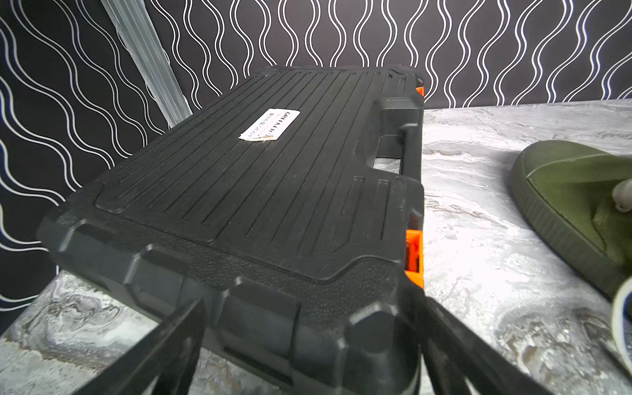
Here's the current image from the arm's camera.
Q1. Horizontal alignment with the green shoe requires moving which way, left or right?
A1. right

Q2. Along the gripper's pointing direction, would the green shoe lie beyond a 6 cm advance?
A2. yes

